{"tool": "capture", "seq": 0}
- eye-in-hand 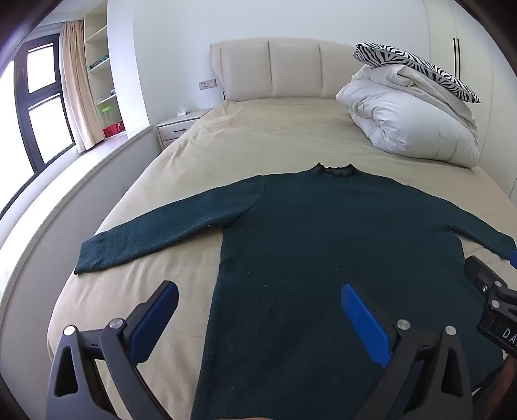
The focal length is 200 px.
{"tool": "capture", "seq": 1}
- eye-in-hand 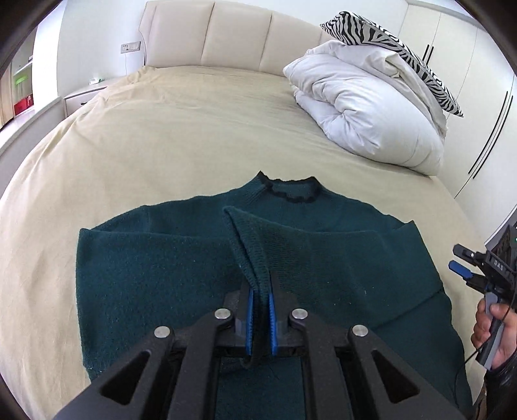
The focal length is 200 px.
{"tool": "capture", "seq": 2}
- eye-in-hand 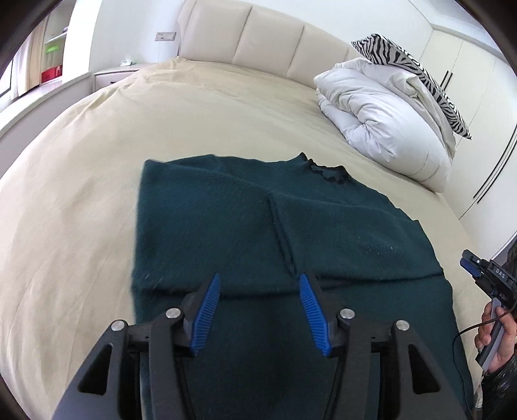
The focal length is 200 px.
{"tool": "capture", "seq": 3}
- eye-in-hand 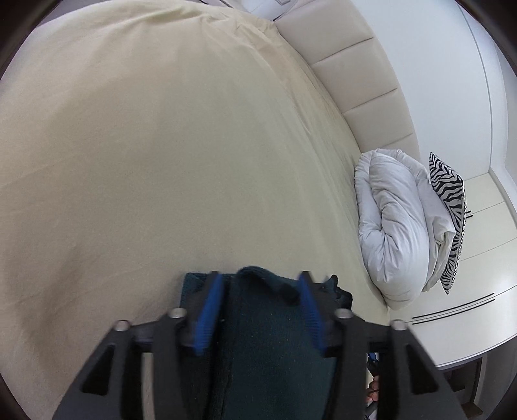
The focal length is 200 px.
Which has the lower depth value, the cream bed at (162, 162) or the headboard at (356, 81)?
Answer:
cream bed
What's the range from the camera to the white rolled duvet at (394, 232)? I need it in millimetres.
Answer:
490
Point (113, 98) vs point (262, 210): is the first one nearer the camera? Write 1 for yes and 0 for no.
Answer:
1
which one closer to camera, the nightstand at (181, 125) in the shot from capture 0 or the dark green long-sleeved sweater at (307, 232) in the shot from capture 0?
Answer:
dark green long-sleeved sweater
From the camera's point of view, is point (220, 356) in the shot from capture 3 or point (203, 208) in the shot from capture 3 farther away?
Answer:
point (203, 208) in the shot from capture 3
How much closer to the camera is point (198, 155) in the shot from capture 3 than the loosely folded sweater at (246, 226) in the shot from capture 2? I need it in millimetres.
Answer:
29
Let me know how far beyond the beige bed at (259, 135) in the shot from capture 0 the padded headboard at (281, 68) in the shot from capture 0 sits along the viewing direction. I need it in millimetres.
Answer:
614
